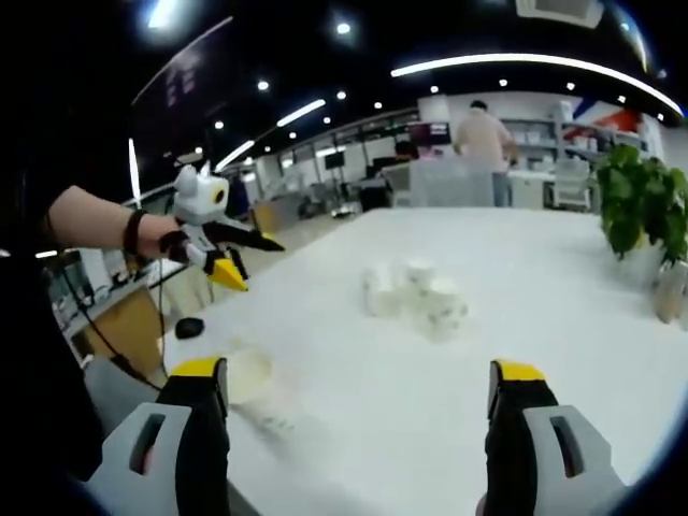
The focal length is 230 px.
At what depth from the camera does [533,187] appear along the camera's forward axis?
194.0 centimetres

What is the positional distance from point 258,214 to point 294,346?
522.6 cm

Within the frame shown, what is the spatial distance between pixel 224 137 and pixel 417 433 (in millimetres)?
5856

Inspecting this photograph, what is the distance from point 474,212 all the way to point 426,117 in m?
4.543

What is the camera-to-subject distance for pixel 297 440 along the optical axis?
0.640 feet

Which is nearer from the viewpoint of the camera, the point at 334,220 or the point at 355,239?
the point at 355,239

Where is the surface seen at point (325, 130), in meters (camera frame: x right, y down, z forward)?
(-0.760, -3.326, 5.056)

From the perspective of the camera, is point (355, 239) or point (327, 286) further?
point (355, 239)

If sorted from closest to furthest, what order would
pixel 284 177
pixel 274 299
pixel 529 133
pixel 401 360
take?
pixel 401 360 < pixel 274 299 < pixel 529 133 < pixel 284 177

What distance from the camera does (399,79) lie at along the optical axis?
339.3cm

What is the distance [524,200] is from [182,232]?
9.686 feet

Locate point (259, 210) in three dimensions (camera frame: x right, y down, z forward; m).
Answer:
(-2.235, -1.215, 4.914)

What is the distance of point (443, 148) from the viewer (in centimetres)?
269.4

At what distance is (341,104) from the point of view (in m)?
4.354

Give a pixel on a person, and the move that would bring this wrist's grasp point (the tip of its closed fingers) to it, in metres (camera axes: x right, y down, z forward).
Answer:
(483,140), offset (1.258, -1.265, 1.642)

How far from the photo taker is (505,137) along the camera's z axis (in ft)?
5.510

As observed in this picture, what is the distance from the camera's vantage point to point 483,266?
471 mm

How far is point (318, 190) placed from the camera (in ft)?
17.307
